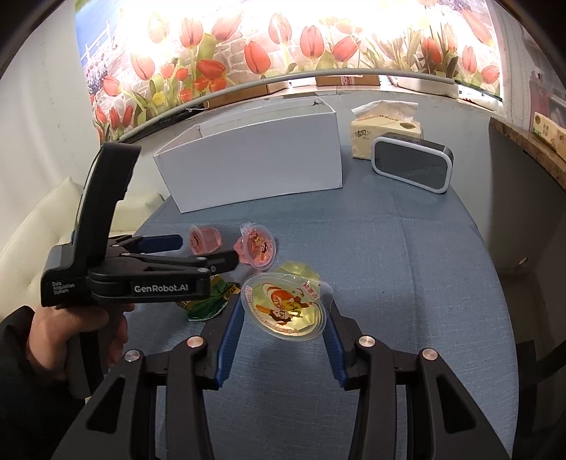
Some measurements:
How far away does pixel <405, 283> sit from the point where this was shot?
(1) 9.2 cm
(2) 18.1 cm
(2) 18.1 cm
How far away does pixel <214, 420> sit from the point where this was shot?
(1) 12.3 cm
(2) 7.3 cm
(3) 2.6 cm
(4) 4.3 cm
(1) 12.3 cm
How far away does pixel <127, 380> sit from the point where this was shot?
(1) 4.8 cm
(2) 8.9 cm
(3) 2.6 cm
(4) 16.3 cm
(1) 4.8 cm
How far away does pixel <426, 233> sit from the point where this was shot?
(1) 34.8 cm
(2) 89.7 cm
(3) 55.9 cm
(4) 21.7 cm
(4) 21.7 cm
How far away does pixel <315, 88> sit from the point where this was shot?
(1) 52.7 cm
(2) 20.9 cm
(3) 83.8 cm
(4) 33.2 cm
(1) 52.7 cm
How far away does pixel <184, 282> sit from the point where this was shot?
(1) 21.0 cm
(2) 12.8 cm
(2) 12.8 cm
